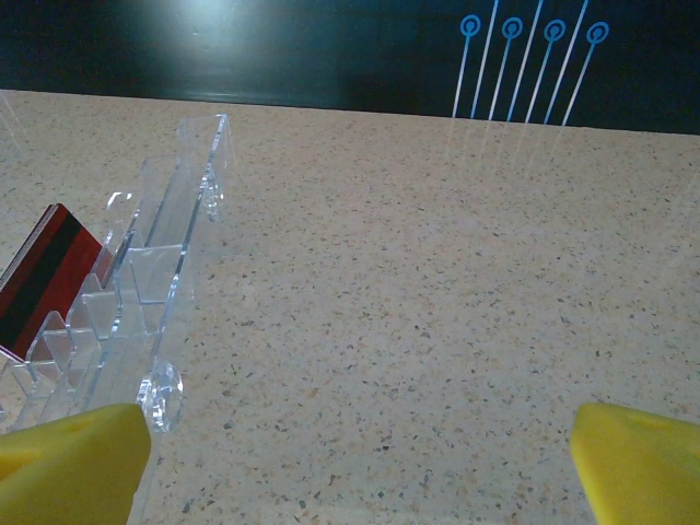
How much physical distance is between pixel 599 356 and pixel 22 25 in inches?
23.21

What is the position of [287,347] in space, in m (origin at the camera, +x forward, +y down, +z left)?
(0.235, 0.044, 0.035)

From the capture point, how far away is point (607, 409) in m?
0.08

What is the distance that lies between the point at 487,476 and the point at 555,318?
108 millimetres

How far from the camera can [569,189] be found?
35.0cm

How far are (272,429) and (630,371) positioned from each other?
0.19 meters

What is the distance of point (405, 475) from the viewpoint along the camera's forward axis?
0.19 meters

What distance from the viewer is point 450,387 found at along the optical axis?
0.718ft

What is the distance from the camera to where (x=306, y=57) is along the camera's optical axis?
42.1 cm

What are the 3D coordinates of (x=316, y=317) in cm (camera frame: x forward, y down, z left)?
(25.0, 3.0, 2.0)

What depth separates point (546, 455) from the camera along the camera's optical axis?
19.4 centimetres

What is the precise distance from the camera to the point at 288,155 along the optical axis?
37.9cm

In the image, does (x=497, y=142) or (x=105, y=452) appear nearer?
(x=105, y=452)

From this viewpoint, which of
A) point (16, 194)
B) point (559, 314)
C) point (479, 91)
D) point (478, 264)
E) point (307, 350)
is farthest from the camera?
point (479, 91)

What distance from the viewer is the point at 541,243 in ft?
0.99

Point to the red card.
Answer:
(44,279)

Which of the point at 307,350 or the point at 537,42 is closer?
the point at 307,350

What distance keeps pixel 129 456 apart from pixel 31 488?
0.03 meters
